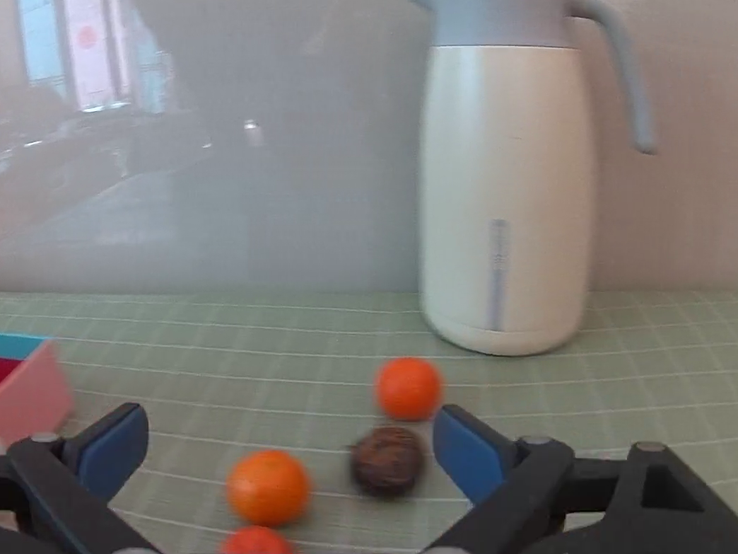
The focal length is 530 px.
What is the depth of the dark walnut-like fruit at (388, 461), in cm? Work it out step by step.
True size ≈ 3.7 cm
Edge pixels: (350, 461), (425, 461)
Size in pixels = 425 - 350 = 75 px
Depth = focal length * true size / size in pixels = 530 * 3.7 / 75 = 26.1 cm
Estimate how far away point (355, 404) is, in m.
0.323
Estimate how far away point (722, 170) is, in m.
0.348
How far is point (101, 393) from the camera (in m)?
0.359
